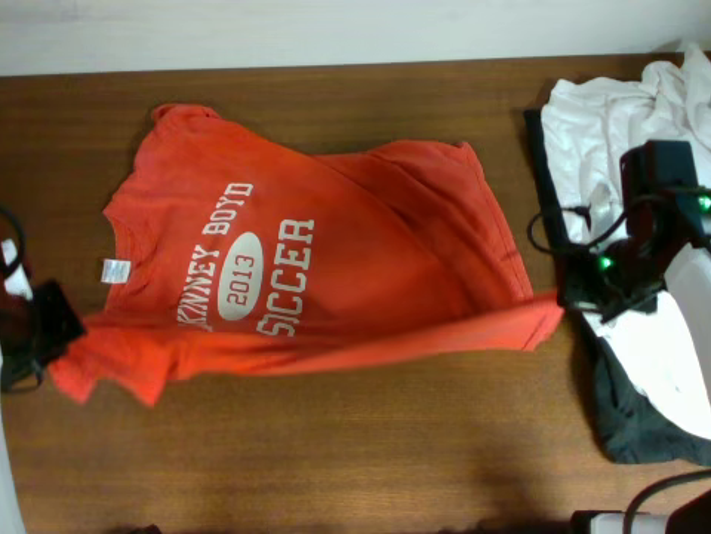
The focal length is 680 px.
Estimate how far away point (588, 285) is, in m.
0.690
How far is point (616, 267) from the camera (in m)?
0.652
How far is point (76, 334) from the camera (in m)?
0.631
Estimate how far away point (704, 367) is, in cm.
49.4
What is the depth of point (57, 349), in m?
0.627
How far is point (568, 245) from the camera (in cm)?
70.0
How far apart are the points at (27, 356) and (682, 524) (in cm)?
54.6
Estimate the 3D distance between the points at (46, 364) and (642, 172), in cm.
58.6
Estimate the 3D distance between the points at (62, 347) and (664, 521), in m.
0.541
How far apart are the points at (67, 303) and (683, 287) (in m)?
0.535
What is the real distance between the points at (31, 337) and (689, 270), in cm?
54.1
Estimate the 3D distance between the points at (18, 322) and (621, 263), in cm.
53.6
